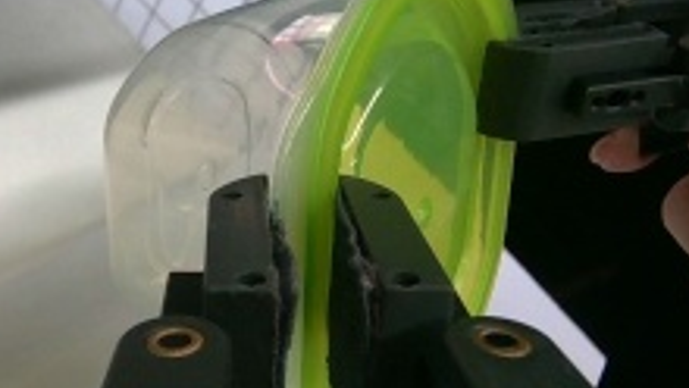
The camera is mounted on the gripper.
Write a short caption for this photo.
Black gripper jaws close around the edge of a lidded plastic container.
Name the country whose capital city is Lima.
Lima is the capital of Peru.
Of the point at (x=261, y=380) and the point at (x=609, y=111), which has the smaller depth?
the point at (x=261, y=380)
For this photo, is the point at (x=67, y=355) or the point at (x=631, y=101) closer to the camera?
the point at (x=631, y=101)
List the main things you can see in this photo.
There is a clear plastic tub with a green lid, black gripper parts and some fingertips at the right edge.
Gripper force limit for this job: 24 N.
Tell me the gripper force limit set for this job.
The gripper force limit is 24 N.
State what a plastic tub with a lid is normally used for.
It is normally used for storing food or other small items.
